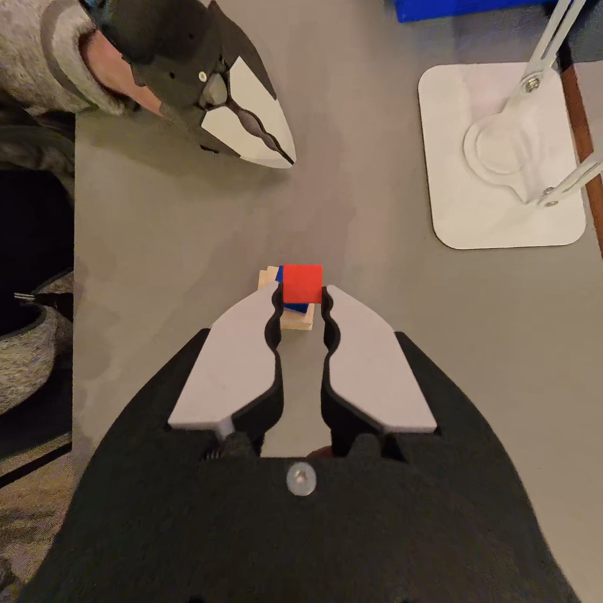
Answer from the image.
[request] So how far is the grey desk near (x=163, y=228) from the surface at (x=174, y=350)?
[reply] 136 millimetres.
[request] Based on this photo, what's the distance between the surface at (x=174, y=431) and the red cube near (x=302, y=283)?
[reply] 86 millimetres.
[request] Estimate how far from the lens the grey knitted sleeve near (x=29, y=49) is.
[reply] 232 millimetres.
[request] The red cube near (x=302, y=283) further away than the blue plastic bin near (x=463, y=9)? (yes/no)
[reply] No.
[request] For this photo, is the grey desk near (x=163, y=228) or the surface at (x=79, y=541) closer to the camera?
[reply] The surface at (x=79, y=541).
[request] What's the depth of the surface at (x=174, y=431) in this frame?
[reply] 62 millimetres.
